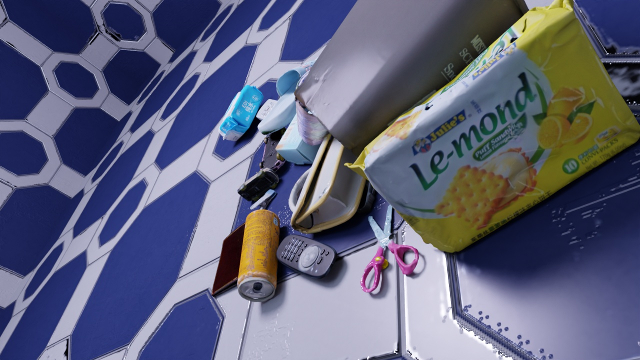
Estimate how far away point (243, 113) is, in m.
1.131
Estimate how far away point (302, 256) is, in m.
0.646
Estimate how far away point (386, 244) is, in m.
0.557
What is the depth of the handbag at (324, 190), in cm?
71.6
